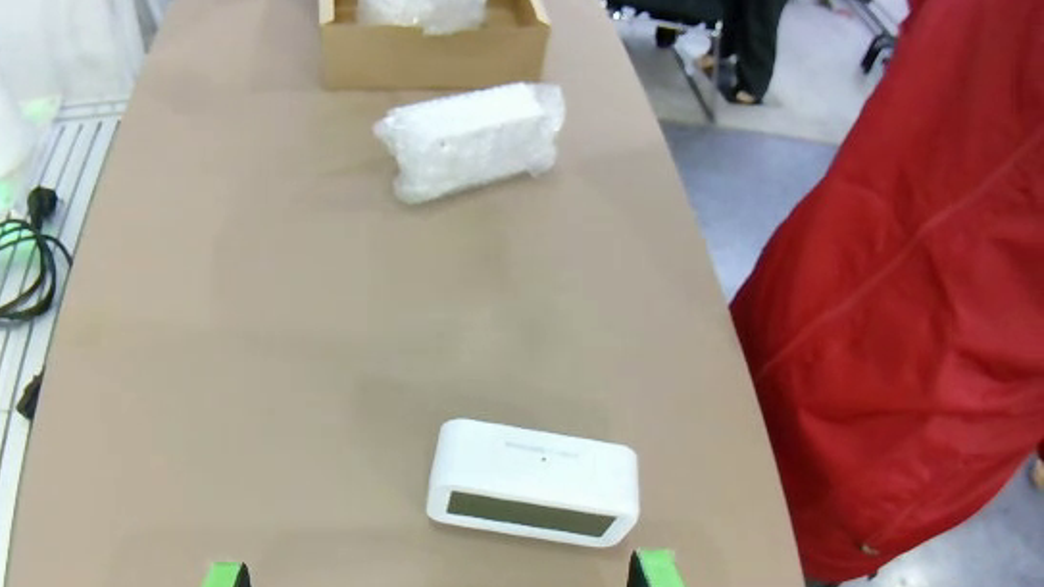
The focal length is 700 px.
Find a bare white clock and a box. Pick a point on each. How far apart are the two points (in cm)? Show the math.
Bare white clock: pixel (535, 480), depth ~ 42.9 cm
Box: pixel (429, 35), depth ~ 67.1 cm
Difference across the image ~ 42.5 cm
Depth difference = 67.1 - 42.9 = 24.2 cm
Distance = sqrt(difference across the image**2 + depth difference**2) = sqrt(42.5**2 + 24.2**2) = 48.9 cm
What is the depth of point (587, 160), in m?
0.689
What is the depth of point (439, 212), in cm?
63.6
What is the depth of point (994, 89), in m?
0.344
